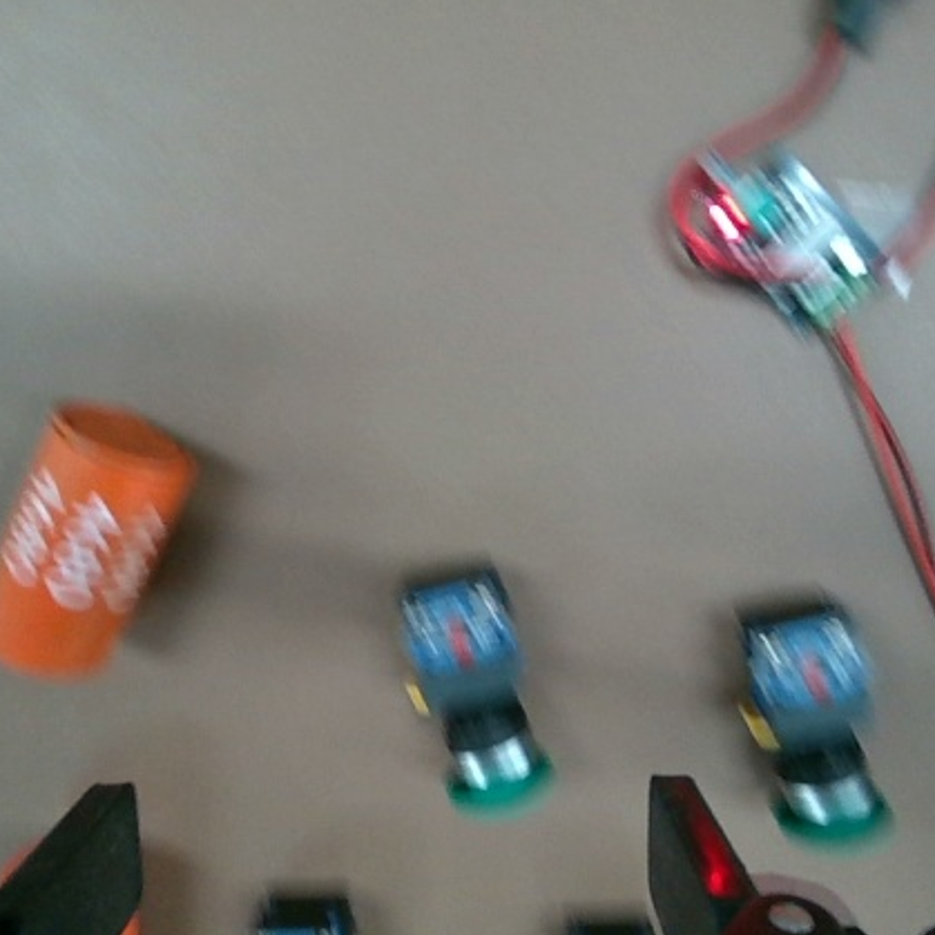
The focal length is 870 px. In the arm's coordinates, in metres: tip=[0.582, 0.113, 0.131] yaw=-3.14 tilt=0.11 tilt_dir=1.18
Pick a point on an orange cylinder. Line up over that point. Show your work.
Orange cylinder: pixel (105, 485)
Where the gripper would land: (438, 588)
Error right in the image ~ -0.099 m
Error up in the image ~ 0.039 m
Image right, in the arm's axes = (cos(yaw), sin(yaw)) = (cos(-3.14), sin(-3.14)) = (-1.000, -0.002)
Image up, in the arm's axes = (-sin(yaw), cos(yaw)) = (0.002, -1.000)
Move = error right * image right + error up * image up = -0.099 * (-1.000, -0.002) + 0.039 * (0.002, -1.000) = (0.099, -0.039) m
New position = tip + move = (0.582, 0.113) + (0.099, -0.039) = (0.681, 0.074) m
Length of the move = sqrt(0.099**2 + (-0.039)**2) = 0.106 m
Lined up before the move (within 0.02 m)? 0.106 >= 0.02, so no
